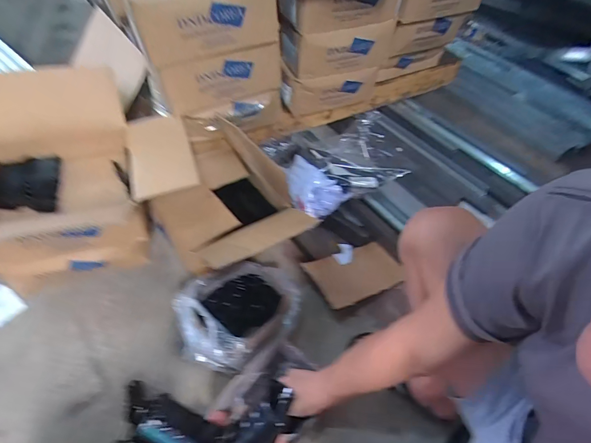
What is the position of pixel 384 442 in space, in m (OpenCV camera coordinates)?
(0.182, 0.453, 0.708)

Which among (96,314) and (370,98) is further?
(370,98)

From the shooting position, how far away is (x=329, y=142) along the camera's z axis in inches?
42.89

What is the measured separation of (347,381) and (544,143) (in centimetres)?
140.2

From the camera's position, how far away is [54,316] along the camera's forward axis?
81.4 centimetres

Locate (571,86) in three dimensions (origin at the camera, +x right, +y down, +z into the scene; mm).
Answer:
(1378, -673, 1731)

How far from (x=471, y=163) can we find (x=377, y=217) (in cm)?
41.7

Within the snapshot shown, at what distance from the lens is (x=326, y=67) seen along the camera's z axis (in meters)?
1.007

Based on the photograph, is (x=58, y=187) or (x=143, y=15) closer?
(x=143, y=15)

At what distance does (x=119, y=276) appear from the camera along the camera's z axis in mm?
879

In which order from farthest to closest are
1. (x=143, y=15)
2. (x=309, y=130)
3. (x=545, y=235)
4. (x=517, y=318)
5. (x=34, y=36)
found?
(x=34, y=36) → (x=309, y=130) → (x=143, y=15) → (x=517, y=318) → (x=545, y=235)

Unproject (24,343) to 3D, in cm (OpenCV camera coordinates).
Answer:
(-59.9, 26.9, 76.5)

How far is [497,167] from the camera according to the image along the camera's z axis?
1179 millimetres

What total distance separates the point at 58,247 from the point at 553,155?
1687 millimetres

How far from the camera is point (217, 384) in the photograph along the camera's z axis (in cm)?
73.7

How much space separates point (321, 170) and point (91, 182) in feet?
1.904

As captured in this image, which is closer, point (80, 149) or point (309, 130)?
point (80, 149)

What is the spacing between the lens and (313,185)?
966 mm

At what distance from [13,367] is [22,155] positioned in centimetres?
47.8

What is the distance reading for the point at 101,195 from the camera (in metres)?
0.808

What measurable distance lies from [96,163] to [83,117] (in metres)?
0.111

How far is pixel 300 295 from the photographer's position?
84.9cm

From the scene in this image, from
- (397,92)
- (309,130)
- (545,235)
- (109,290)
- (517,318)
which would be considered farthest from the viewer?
(397,92)
